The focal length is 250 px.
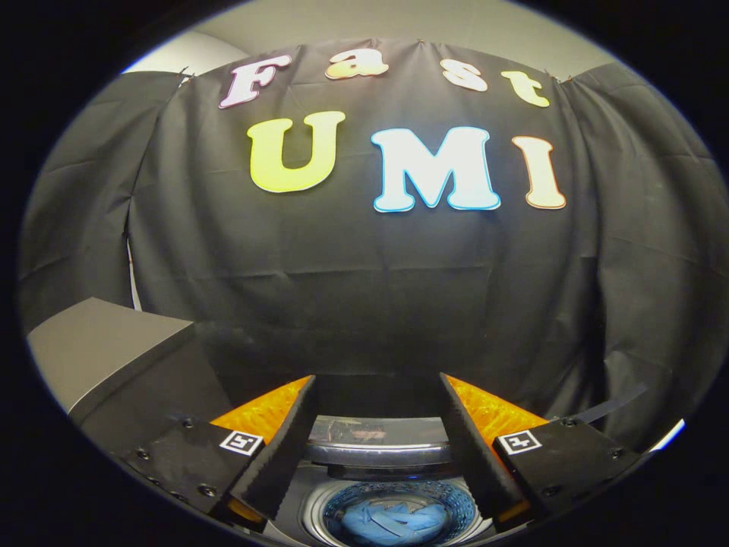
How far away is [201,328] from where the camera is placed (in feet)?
2.05

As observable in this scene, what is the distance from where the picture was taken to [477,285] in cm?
57.8

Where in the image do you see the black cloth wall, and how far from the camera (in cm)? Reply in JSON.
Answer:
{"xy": [377, 288], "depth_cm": 61.1}

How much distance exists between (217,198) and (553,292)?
3.299ft

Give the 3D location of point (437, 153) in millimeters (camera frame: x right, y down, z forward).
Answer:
(175, -350, 539)

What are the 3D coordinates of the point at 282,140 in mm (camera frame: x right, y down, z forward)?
(-231, -419, 565)

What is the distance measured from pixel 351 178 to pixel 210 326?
24.40 inches

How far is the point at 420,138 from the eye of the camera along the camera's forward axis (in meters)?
0.54

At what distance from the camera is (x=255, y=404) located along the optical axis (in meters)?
0.10

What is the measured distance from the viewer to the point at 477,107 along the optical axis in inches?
19.84

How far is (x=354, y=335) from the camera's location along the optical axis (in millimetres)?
636

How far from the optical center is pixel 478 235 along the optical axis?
1.843 feet

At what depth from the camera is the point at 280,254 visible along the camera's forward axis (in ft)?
2.03

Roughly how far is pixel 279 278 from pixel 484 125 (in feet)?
2.43

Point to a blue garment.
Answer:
[392, 520]

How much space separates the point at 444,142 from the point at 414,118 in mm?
113
